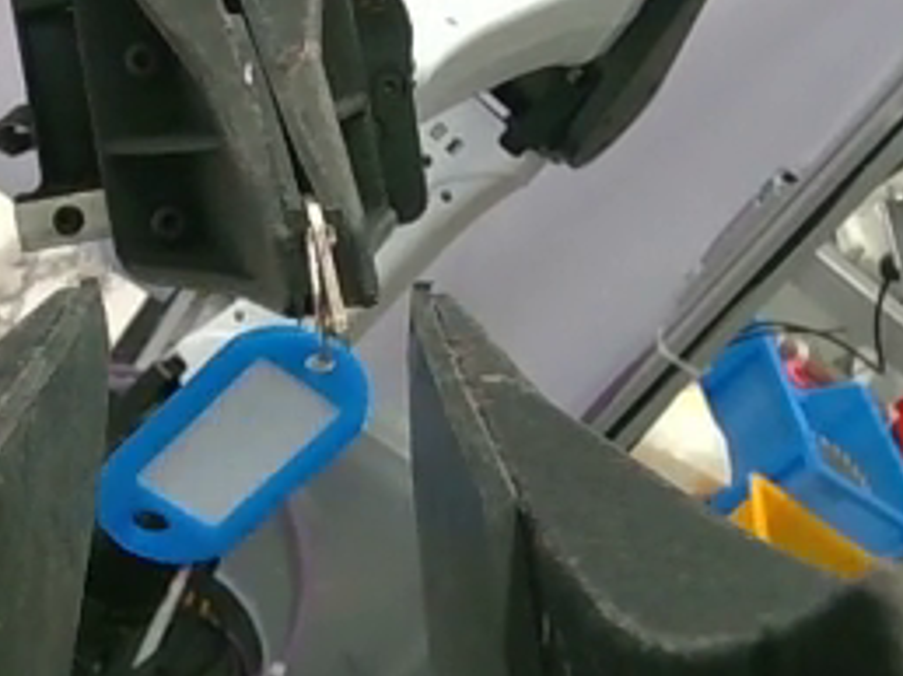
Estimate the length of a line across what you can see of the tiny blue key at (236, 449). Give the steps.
True size ≈ 2.1 cm
Edges: (181, 390), (284, 500)
Apparent size = sqrt((284 - 181)^2 + (500 - 390)^2) = 151 px
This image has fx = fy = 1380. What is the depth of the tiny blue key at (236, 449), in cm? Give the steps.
Distance = focal length * true size / apparent size = 1380 * 2.1 / 151 = 19.2 cm
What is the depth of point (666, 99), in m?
0.880
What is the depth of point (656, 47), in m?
0.572
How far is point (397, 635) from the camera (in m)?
0.838
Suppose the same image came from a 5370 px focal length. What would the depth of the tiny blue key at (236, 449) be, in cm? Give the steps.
Distance = focal length * true size / apparent size = 5370 * 2.1 / 151 = 74.7 cm
